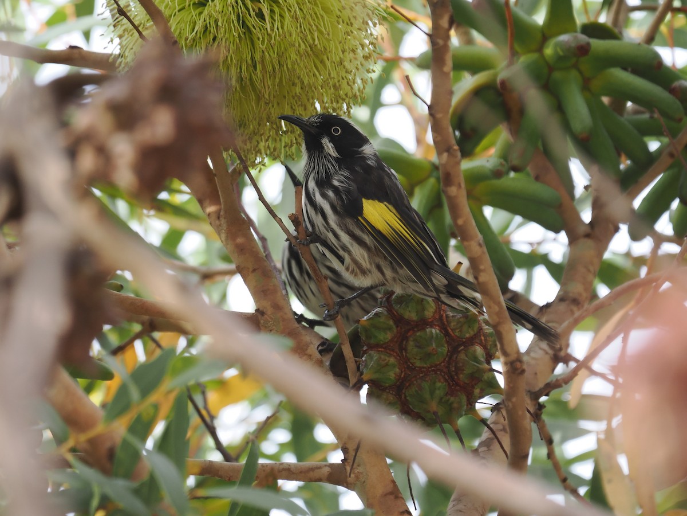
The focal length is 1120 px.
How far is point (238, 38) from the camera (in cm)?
41.6
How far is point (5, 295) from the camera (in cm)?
24.6
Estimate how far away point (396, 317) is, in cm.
39.4
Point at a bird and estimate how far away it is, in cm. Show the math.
Position in the image: (377, 222)
Edge pixels: (278, 117), (550, 341)
Apparent span = √((550 − 278)² + (341 − 117)²) = 352 px
Real span ≈ 16.5 cm
Distance = focal length × real span / apparent span = 1120 × 16.5 / 352 = 52.5 cm
